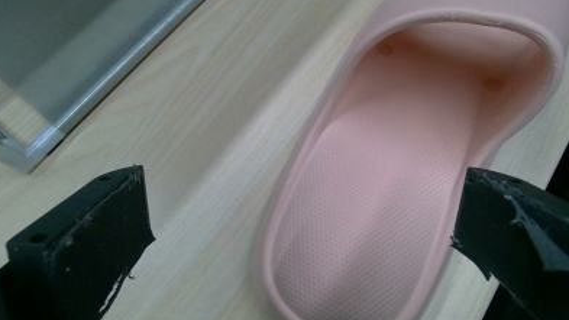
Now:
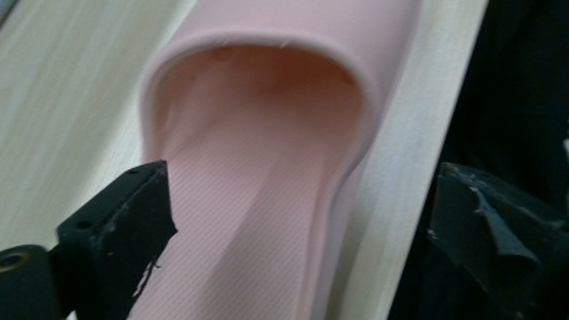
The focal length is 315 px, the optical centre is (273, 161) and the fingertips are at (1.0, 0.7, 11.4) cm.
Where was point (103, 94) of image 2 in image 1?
[271, 65]
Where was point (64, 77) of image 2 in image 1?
[242, 47]
